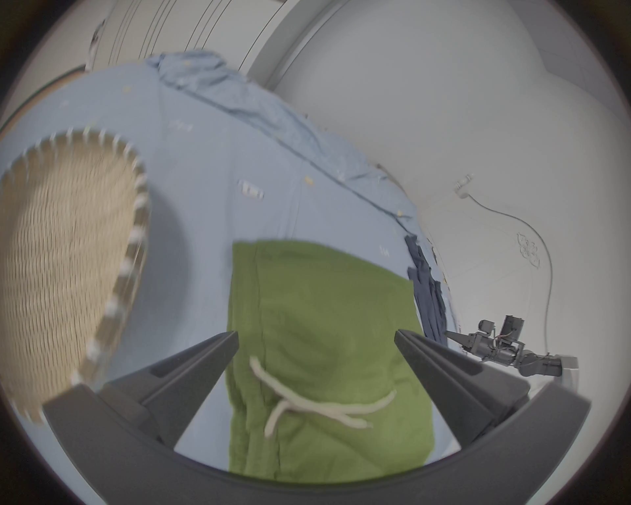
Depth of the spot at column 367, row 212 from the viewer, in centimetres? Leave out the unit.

57.4

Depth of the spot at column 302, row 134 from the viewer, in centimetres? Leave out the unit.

48.8

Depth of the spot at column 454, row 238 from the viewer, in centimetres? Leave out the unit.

93.1

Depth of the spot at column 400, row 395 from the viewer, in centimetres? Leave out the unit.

22.9

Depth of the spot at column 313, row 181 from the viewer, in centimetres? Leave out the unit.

43.6

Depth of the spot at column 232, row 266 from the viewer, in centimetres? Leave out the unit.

19.5

